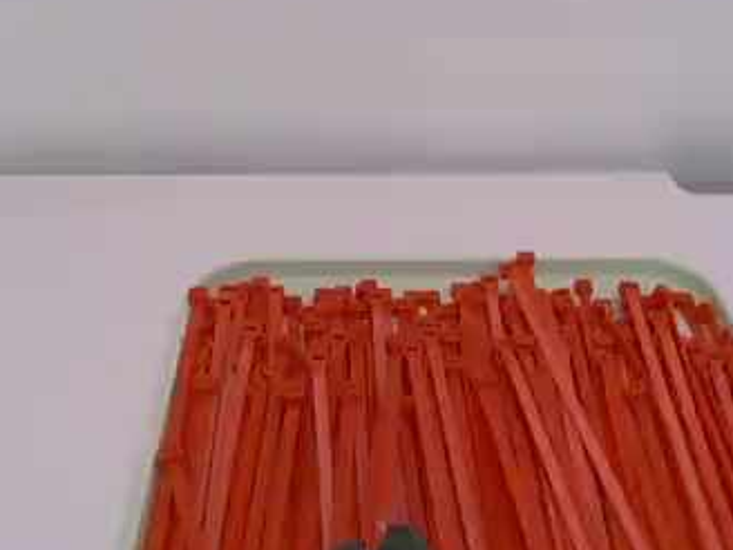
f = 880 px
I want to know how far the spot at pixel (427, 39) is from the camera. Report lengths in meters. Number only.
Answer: 0.546
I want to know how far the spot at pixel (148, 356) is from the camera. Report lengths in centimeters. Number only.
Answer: 40.9
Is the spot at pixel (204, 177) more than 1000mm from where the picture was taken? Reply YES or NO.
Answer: NO
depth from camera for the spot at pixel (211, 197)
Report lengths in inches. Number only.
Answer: 21.1
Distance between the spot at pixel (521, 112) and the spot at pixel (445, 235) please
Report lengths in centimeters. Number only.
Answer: 12.5
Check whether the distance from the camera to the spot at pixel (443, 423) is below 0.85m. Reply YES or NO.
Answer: YES
